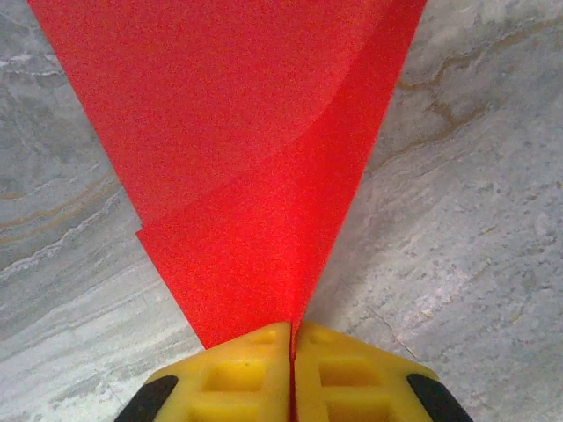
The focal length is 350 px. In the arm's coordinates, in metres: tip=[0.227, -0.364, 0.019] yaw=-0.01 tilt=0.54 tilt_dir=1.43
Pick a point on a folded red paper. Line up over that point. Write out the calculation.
Folded red paper: at (264, 177)
Where the gripper would land: (290, 338)
Offset right in the picture: about -0.007 m
Offset up in the picture: about 0.045 m
Picture right, in the arm's axes = (cos(yaw), sin(yaw)) = (cos(-0.01), sin(-0.01)) = (1.000, -0.010)
Picture up, in the arm's axes = (-sin(yaw), cos(yaw)) = (0.010, 1.000)
Move = offset right * picture right + offset up * picture up = -0.007 * (1.000, -0.010) + 0.045 * (0.010, 1.000) = (-0.007, 0.045) m
Goal = tip + move = (0.227, -0.364) + (-0.007, 0.045) = (0.220, -0.319) m
Distance to move = sqrt((-0.007)^2 + 0.045^2) = 0.046 m
Lined up already (within 0.02 m)? 0.046 >= 0.02, so no
